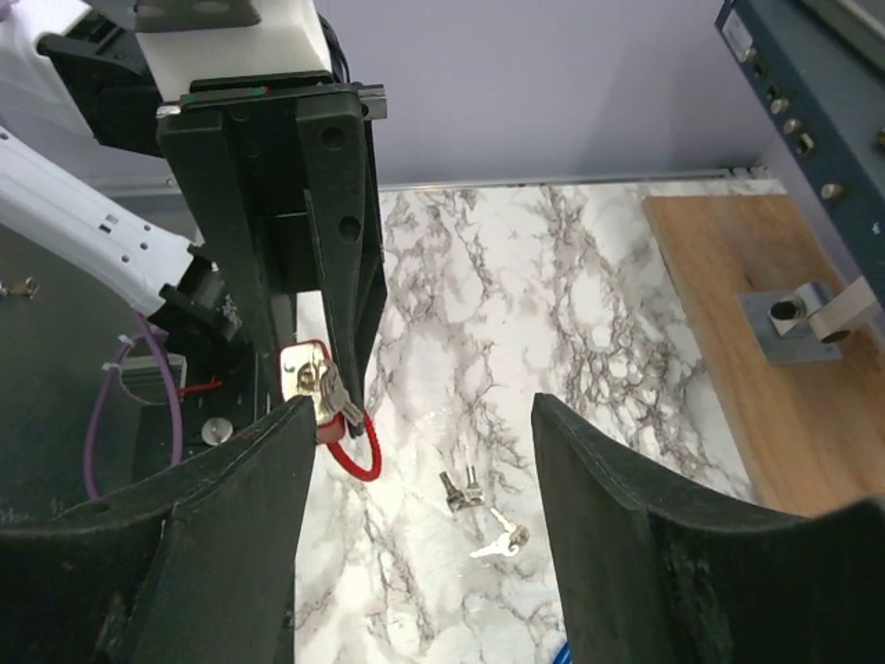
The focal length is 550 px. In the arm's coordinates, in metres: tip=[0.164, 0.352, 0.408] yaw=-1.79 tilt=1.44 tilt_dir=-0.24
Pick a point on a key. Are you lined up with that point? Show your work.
Key: at (336, 397)
Going straight down, the gripper lands at: (399, 594)
Error right in the image ≈ -0.029 m
Error up in the image ≈ 0.022 m
Image right, in the arm's axes = (cos(yaw), sin(yaw)) = (cos(-1.79), sin(-1.79)) = (-0.217, -0.976)
Image up, in the arm's axes = (-sin(yaw), cos(yaw)) = (0.976, -0.217)
Move = error right × image right + error up × image up = -0.029 × (-0.217, -0.976) + 0.022 × (0.976, -0.217) = (0.028, 0.024) m
Target = tip + move = (0.164, 0.352) + (0.028, 0.024) = (0.192, 0.376) m
Length of the move = √(0.028² + 0.024²) = 0.037 m
Lined up (within 0.02 m)? 0.037 ≥ 0.02, so no
